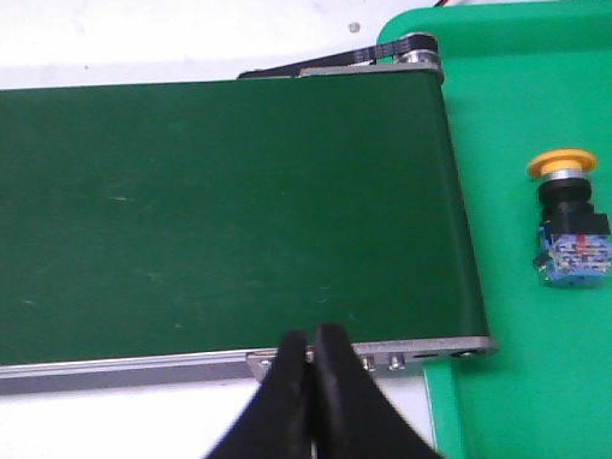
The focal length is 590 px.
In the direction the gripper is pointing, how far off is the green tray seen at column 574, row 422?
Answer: 15.9 centimeters
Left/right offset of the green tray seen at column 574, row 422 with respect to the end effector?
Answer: right by 13.6 centimeters
